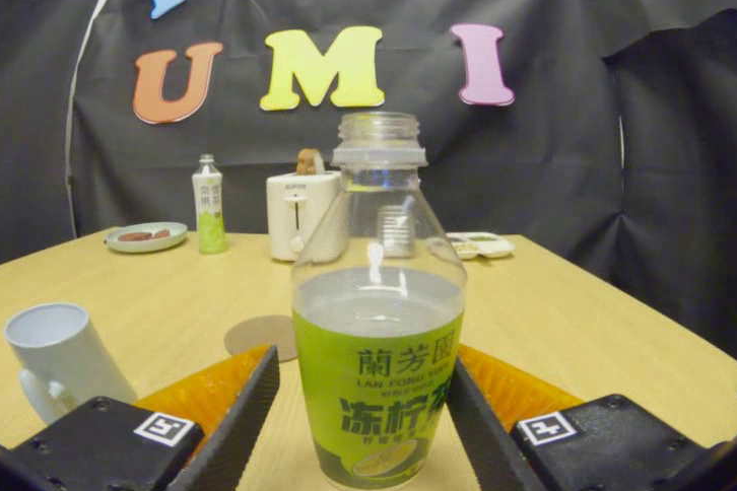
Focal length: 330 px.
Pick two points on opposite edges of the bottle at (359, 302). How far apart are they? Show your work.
Physical span ≈ 5.8 cm
Edge pixels: (292, 302), (463, 302)
Span in the image = 463 - 292 = 171 px
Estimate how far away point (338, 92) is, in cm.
79.2
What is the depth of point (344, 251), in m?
0.107
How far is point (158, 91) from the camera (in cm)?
79.5
